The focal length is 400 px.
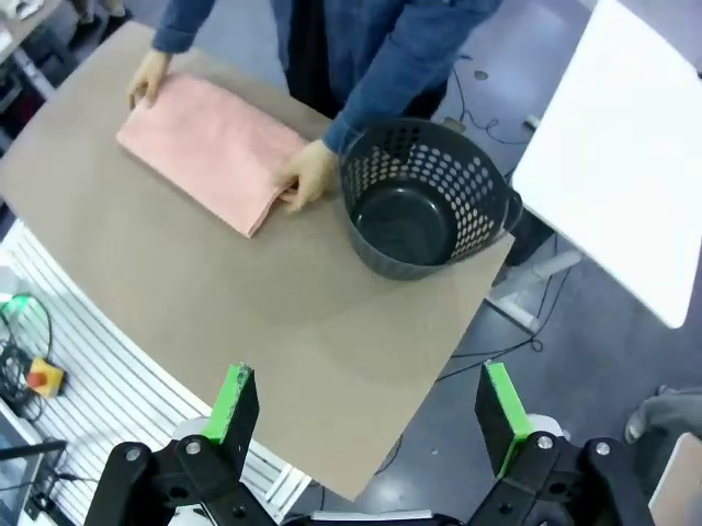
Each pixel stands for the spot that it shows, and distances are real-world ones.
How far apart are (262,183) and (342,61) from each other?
0.268 metres

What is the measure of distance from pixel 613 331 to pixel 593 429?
49.2 centimetres

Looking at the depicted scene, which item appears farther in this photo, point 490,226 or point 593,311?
point 593,311

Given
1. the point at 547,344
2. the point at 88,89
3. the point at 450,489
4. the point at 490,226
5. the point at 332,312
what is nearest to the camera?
the point at 490,226

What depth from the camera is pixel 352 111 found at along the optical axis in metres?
0.593

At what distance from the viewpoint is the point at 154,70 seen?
2.258ft

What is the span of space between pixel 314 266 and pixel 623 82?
1.107 meters

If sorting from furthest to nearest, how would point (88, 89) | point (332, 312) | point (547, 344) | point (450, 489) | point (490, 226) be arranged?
point (547, 344) > point (450, 489) > point (88, 89) > point (332, 312) > point (490, 226)

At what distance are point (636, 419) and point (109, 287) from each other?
215.3cm

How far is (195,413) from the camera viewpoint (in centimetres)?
77.7

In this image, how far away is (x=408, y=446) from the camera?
5.023 ft

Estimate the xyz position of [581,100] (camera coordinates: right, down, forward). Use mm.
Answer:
(631, -468, 894)

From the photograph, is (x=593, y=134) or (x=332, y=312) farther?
(x=593, y=134)

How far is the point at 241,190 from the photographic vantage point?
715mm

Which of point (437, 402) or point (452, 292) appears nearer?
point (452, 292)

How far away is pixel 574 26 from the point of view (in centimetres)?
217.3

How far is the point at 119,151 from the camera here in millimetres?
759

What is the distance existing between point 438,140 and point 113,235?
65.7 centimetres

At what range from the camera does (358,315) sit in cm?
71.0

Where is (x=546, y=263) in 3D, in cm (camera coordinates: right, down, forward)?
(64.4, -2.3, 121.0)

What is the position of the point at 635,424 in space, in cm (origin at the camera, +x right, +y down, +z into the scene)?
(137.6, 75.0, 147.4)

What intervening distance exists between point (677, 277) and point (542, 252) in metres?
0.959

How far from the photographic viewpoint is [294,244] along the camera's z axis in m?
0.734
